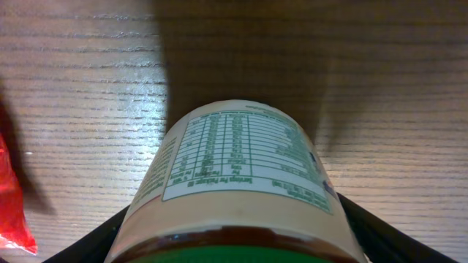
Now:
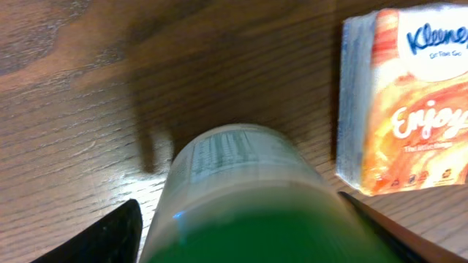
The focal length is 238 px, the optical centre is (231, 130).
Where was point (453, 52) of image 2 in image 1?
out of view
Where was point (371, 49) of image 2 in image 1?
out of view
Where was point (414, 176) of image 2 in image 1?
out of view
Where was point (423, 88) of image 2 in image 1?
out of view
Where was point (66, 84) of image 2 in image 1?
out of view
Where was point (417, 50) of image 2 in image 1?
out of view
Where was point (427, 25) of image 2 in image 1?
out of view
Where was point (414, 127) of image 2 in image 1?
out of view
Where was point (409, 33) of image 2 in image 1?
out of view
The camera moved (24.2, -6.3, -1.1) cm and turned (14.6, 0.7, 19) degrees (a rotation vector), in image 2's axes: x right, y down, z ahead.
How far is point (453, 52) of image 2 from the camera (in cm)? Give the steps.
Same point in image 1: out of view, so can't triangulate
Estimated depth ≈ 8.3 cm
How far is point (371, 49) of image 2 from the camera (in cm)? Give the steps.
Same point in image 1: out of view, so can't triangulate
Estimated depth ≈ 8.4 cm
